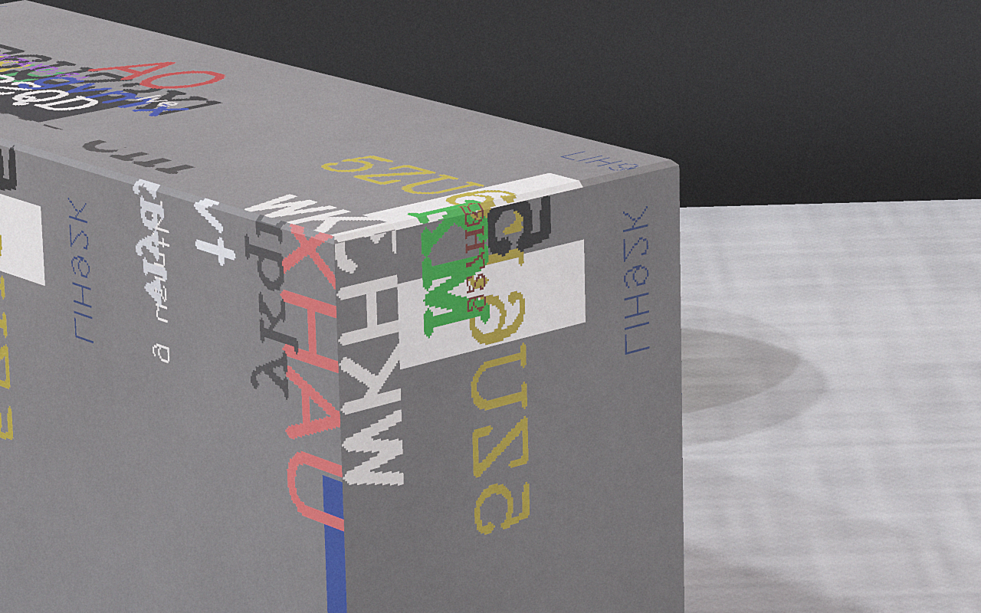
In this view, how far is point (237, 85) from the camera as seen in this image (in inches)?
25.07

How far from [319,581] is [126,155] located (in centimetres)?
7.3

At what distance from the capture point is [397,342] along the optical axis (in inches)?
21.89

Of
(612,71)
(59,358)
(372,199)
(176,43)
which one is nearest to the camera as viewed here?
(372,199)

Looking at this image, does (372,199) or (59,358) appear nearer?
(372,199)

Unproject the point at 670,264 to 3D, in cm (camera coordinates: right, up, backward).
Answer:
(2.6, 0.6, -58.6)

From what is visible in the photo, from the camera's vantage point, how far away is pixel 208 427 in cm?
57.7

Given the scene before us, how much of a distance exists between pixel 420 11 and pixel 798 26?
0.296ft

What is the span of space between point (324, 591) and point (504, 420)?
35mm

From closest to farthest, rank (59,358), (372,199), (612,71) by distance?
(372,199)
(59,358)
(612,71)

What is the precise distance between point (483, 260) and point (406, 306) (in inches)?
0.56

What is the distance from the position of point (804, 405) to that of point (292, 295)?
256mm

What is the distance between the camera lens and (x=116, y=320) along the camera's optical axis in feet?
1.936

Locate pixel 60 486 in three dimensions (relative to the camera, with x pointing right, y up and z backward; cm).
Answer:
(-6.4, -2.7, -61.1)

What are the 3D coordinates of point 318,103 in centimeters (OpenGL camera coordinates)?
(-2.6, 3.1, -62.3)

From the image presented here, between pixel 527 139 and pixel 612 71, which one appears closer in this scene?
pixel 527 139

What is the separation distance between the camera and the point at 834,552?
71.1 centimetres

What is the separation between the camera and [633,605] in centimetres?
59.5

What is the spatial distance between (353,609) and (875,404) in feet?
0.830

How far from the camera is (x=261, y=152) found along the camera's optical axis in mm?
594

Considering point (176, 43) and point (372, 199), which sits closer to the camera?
point (372, 199)

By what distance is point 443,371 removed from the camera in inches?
22.14

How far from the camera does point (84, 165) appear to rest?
1.934 ft
